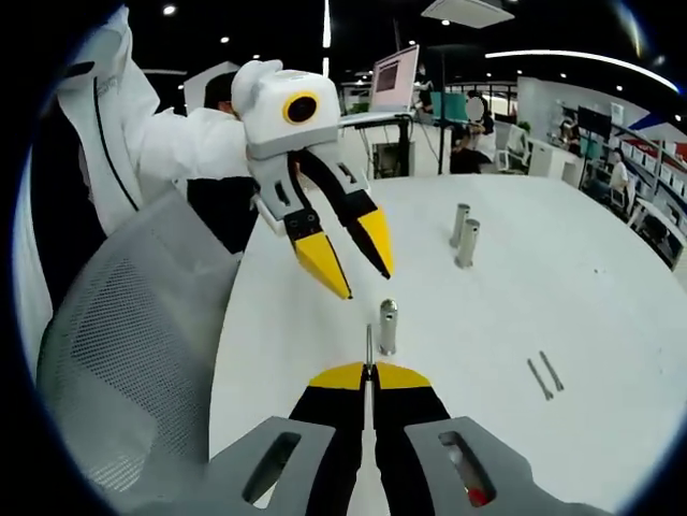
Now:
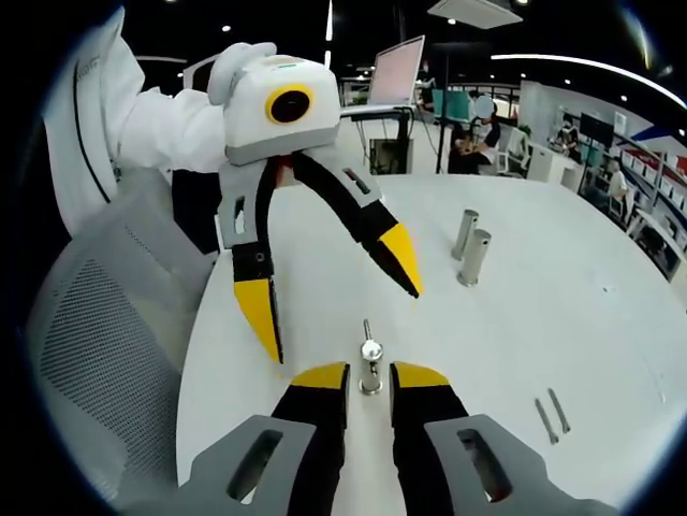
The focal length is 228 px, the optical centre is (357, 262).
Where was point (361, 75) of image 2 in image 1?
[360, 80]
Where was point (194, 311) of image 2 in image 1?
[223, 301]
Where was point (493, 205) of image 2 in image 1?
[488, 200]
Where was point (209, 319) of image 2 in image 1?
[240, 306]
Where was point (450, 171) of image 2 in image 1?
[452, 171]
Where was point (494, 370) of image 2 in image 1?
[489, 335]
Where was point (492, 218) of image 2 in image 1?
[485, 211]
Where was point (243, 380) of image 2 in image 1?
[274, 351]
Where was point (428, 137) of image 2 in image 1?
[428, 140]
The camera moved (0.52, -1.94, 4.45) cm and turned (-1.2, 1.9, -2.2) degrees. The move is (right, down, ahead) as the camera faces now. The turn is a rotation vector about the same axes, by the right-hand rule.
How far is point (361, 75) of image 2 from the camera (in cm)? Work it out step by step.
In image 1: (360, 80)
Lens distortion: too large to triangulate
Depth by eye ≈ 377.9 cm
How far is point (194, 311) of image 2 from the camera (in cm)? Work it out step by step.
In image 1: (223, 301)
Lens distortion: too large to triangulate
Depth by eye ≈ 22.7 cm
